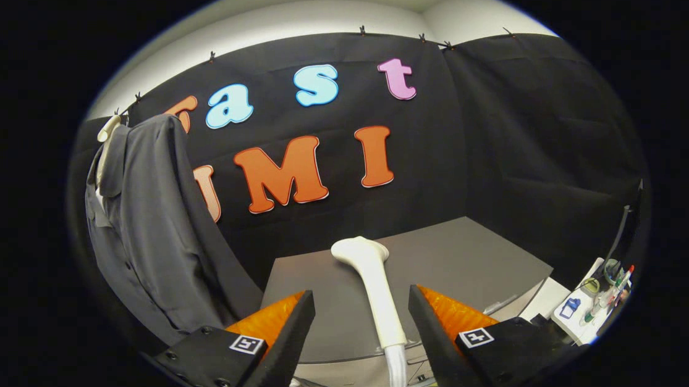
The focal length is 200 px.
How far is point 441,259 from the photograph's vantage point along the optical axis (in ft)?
1.15

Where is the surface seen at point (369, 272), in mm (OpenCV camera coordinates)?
(40, 147, 304)

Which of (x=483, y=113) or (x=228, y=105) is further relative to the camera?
(x=483, y=113)

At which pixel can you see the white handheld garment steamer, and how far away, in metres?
(374, 289), 0.263 metres

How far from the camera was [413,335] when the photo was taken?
191 mm

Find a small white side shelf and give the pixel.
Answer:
(576,317)

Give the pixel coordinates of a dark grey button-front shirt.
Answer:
[144, 228]

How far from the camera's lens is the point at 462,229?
44.4 centimetres

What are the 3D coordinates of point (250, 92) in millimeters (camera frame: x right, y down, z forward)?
(-439, -542, 753)

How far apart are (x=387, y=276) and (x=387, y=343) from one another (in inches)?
7.02

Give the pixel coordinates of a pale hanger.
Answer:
(108,129)

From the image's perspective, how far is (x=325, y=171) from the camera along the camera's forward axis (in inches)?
36.31

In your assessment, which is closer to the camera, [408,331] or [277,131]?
[408,331]

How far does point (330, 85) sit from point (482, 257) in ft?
3.15

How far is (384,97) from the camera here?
90.5 cm

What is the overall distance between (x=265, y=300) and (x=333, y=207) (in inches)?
26.71

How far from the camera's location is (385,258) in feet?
1.27

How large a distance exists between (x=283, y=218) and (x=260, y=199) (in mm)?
153

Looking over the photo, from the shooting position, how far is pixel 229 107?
744 millimetres

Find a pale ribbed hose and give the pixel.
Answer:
(396, 376)

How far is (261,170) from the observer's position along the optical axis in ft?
2.78

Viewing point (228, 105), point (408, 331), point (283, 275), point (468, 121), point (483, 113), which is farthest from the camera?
point (468, 121)
